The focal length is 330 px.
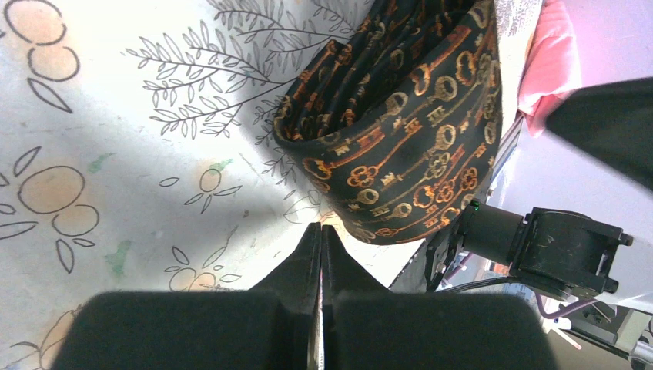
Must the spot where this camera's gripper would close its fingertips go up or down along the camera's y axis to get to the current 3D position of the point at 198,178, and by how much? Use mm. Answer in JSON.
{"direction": "up", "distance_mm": 22}

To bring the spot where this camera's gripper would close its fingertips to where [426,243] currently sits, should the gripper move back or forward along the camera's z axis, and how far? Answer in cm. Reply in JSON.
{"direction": "forward", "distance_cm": 18.7}

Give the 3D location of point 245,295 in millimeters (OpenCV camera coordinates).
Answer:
(-8, 11, 33)

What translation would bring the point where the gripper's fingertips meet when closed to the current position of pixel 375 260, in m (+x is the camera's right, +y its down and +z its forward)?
(0.037, 0.035, 0.099)

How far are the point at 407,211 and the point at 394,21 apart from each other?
87 millimetres

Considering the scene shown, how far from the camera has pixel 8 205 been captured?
0.239ft

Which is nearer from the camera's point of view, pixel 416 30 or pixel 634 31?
pixel 416 30

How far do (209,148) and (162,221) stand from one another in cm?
2.7

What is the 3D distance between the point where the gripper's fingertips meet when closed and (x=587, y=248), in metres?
0.305

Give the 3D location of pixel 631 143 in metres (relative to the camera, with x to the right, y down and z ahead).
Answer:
(0.066, -0.010, 0.071)

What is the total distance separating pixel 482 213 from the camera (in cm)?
38.6

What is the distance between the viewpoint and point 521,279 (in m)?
0.349

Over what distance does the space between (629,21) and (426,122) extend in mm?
557

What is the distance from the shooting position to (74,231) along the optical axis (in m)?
0.084

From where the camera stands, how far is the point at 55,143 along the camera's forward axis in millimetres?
76

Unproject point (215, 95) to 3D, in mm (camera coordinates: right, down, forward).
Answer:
(-36, -30, 105)

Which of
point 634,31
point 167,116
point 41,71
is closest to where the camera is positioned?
point 41,71

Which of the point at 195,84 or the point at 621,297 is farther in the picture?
the point at 621,297

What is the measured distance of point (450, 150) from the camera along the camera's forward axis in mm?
125

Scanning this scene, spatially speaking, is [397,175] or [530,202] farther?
[530,202]

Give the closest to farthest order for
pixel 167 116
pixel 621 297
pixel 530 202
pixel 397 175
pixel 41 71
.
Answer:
1. pixel 41 71
2. pixel 167 116
3. pixel 397 175
4. pixel 621 297
5. pixel 530 202

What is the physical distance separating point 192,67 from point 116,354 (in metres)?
0.086

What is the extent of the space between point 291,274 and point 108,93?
65mm

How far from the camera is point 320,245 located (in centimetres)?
11.7

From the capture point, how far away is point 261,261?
0.146 metres

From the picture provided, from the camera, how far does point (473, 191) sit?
145 millimetres

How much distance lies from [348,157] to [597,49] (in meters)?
0.587
